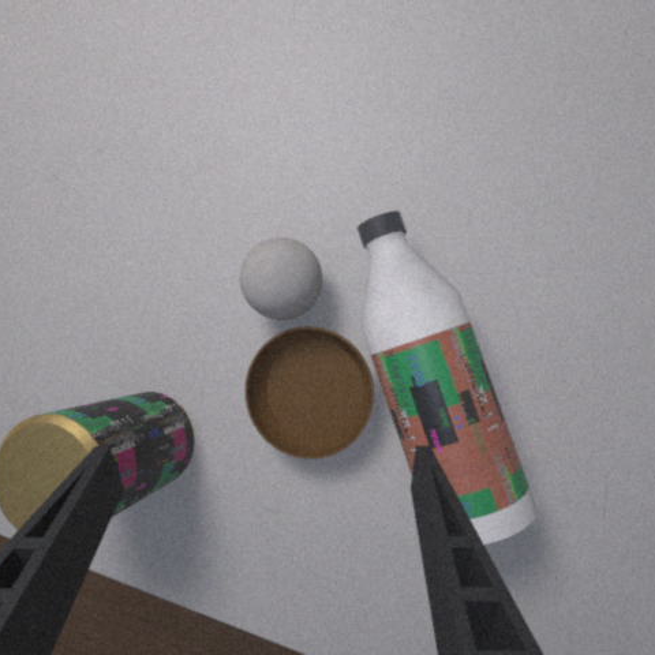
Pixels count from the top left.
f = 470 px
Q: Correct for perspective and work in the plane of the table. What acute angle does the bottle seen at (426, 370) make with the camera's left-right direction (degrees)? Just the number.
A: 71
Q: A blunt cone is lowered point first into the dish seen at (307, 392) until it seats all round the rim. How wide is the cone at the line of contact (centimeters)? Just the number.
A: 8.8
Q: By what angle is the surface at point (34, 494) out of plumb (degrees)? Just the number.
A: 90
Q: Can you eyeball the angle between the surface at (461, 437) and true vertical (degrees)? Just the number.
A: 82
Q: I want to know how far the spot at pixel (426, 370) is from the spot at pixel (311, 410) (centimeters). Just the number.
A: 10.7
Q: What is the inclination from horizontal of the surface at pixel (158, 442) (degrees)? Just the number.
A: 90
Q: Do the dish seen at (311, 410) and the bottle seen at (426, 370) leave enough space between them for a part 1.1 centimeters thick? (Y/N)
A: N
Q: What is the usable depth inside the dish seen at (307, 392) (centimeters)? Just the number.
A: 1.9
